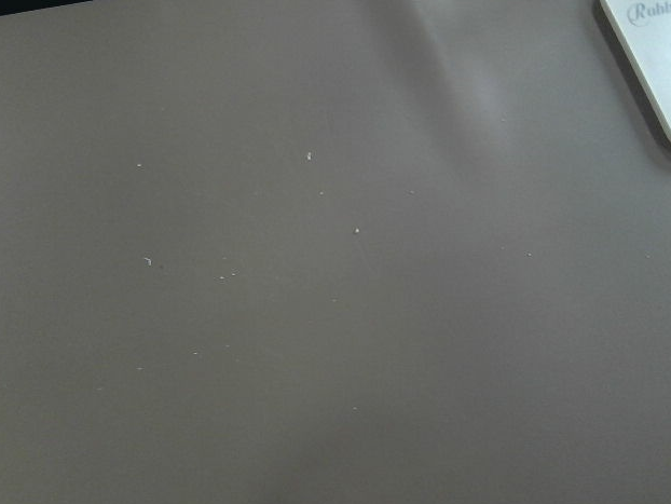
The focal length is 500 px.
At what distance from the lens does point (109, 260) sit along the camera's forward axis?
15.97 inches

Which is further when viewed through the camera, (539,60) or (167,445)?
(539,60)

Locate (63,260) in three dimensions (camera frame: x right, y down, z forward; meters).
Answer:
(-0.219, 0.007, 0.402)

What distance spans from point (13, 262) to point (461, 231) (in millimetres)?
371

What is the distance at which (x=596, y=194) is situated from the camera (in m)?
0.466

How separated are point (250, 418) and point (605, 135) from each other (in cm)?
41.7

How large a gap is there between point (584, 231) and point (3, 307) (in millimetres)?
491

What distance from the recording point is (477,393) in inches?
15.98

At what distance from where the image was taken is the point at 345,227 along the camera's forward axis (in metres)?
0.433

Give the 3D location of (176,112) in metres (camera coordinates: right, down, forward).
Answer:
(-0.141, -0.124, 0.446)

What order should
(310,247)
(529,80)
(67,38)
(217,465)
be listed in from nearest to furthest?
(217,465), (310,247), (67,38), (529,80)

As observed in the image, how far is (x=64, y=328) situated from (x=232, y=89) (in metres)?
0.248

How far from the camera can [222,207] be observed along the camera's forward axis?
42.7cm

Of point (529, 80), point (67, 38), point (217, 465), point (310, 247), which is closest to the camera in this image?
point (217, 465)

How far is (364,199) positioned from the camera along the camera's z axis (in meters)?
0.442

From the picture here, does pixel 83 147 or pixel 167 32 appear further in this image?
pixel 167 32

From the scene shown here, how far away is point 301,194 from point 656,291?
12.86 inches

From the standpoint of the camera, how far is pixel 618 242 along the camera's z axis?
455 mm

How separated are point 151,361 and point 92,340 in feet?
0.160

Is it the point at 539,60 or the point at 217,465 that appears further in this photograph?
the point at 539,60

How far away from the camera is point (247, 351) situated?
0.397 meters

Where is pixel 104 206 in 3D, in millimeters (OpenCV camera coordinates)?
(-192, -38, 417)

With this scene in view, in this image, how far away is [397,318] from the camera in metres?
0.416
